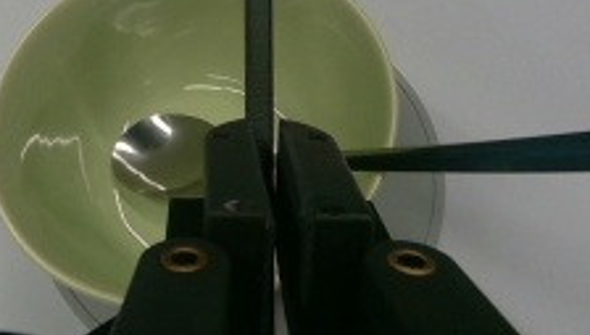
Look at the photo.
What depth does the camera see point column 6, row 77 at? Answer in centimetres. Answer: about 16.8 cm
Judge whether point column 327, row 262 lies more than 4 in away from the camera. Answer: no
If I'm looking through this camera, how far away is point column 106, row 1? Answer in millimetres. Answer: about 190 mm
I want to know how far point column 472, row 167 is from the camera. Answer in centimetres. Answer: about 13.8 cm
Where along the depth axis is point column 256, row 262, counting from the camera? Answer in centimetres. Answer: about 7.6 cm
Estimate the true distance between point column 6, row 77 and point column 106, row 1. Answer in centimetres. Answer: about 4.5 cm
